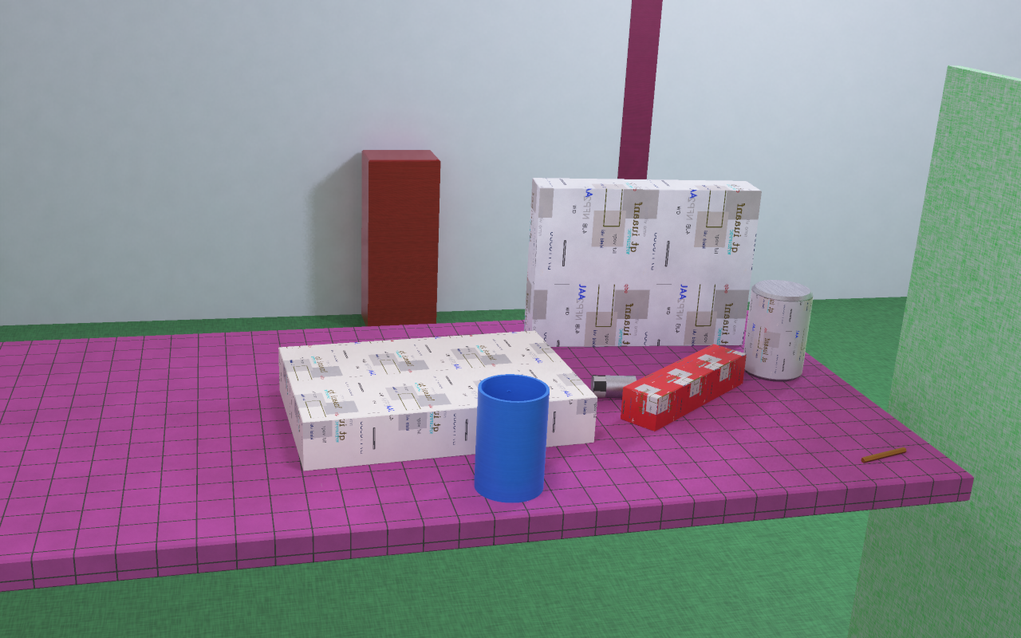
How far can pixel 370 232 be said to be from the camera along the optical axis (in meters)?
3.454

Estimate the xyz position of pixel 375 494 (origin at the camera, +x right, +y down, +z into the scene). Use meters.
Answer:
(-0.128, 0.166, 1.057)

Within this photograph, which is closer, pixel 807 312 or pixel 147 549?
pixel 147 549

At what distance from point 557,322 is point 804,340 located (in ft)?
1.009

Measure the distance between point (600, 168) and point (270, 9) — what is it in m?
1.172

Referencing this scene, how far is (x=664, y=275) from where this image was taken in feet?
4.706

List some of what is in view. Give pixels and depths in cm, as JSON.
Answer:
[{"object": "box", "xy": [416, 396], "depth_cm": 114.5}, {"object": "battery", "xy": [610, 385], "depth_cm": 128.5}]

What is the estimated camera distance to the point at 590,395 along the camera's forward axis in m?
1.170

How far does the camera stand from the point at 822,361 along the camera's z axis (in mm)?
3509

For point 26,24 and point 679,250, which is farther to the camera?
point 26,24

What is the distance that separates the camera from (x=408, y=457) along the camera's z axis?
1.123 m

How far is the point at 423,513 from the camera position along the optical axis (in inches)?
40.45

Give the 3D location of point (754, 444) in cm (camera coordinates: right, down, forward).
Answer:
(26.2, 13.5, 120.0)

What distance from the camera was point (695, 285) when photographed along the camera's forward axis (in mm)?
1445

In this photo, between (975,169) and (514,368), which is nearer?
(514,368)

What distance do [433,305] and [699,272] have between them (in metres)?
2.203

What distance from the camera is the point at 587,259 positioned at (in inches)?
55.57

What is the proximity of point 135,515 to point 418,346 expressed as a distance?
0.389 meters
